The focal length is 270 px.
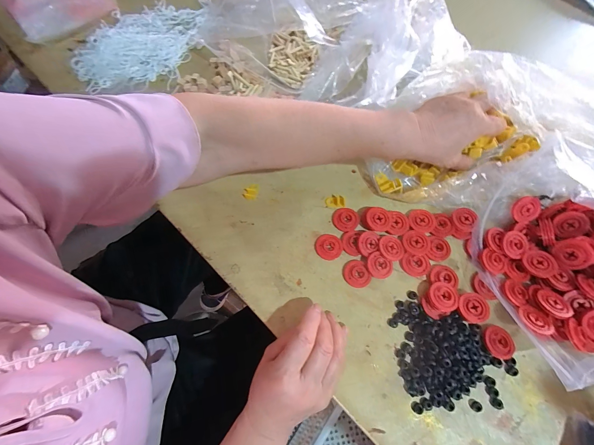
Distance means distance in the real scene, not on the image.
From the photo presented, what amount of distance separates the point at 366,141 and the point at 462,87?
0.17 m

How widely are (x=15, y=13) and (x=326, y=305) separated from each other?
74.8 centimetres

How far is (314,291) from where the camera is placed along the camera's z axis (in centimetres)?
31.7

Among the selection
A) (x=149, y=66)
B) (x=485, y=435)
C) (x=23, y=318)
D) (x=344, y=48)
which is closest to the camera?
(x=23, y=318)

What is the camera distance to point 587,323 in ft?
0.92

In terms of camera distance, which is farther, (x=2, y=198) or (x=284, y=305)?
(x=284, y=305)

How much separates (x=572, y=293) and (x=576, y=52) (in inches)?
19.49

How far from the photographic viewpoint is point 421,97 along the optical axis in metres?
0.33

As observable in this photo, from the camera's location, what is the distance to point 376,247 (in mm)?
328

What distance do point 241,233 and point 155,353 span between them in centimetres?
22.3

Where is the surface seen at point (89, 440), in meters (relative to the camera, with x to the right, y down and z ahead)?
(-0.178, 0.187, 0.228)

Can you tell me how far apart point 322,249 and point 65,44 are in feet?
1.91

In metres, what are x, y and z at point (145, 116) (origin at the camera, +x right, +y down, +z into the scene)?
(-0.122, -0.086, 0.215)

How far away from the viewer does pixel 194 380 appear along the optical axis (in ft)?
1.23

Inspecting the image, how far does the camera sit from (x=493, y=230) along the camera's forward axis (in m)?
0.33

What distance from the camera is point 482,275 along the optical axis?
1.041 feet

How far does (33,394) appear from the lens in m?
0.19

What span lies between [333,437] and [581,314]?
2.758ft

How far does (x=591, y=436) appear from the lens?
0.818 feet

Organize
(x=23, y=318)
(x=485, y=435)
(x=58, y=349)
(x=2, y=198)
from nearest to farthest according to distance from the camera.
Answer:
(x=2, y=198)
(x=23, y=318)
(x=58, y=349)
(x=485, y=435)

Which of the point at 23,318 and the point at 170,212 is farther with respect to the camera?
the point at 170,212

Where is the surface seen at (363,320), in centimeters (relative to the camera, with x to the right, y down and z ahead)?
(7.7, 11.3, 30.5)

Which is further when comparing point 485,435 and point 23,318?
point 485,435
